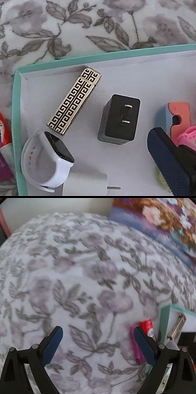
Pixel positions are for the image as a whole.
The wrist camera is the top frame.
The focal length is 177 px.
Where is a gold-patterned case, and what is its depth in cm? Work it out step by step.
Position in the image: (74, 102)
Edges: (54, 131), (94, 70)
Size in the image = √((94 - 54)² + (131 - 70)²) = 73 px
Real size ≈ 8.1 cm
Depth = focal length · real size / size in the image = 177 · 8.1 / 73 = 19.6 cm
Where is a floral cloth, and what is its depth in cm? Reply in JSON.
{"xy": [12, 22], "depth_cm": 26.0}
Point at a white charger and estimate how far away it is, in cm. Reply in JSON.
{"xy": [84, 190], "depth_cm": 14.2}
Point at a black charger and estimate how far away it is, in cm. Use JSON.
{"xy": [119, 118], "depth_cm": 14.4}
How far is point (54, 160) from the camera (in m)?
0.142
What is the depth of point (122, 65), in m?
0.214
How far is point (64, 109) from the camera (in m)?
0.186
